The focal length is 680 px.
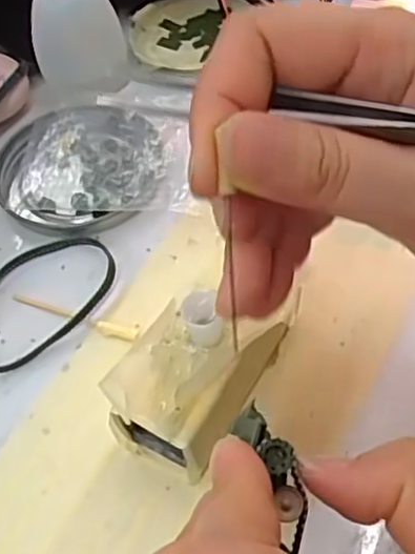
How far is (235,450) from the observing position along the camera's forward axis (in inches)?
6.43

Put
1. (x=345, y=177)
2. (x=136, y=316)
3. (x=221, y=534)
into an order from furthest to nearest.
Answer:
(x=136, y=316) → (x=345, y=177) → (x=221, y=534)

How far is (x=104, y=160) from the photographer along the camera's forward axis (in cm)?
33.2

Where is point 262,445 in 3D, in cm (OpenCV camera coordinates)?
(1.4, 4.1, 16.7)

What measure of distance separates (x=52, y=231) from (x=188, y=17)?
17.0 centimetres

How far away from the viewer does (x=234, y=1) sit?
0.400m

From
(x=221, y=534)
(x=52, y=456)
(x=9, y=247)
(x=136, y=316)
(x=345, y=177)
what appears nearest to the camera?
(x=221, y=534)

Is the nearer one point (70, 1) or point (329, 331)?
point (329, 331)

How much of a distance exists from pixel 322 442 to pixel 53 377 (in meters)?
0.107

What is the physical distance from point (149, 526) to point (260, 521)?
113 mm

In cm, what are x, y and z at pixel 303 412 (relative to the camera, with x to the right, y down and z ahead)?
(3.6, 5.1, 25.6)

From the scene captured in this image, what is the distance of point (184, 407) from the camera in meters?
0.226

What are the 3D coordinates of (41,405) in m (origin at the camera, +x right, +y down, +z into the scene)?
(-0.063, 0.049, 0.270)

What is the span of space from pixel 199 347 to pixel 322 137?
0.099 m

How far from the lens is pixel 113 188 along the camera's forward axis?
32.0 centimetres

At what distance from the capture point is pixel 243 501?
143mm

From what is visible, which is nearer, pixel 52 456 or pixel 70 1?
pixel 52 456

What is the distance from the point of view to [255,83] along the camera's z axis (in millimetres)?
160

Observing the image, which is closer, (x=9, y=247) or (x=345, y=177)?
(x=345, y=177)

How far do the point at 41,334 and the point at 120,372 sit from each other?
7.0cm

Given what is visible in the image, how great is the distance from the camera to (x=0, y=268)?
30.9 cm

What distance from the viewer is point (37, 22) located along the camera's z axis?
1.103ft

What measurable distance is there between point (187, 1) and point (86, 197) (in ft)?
0.512
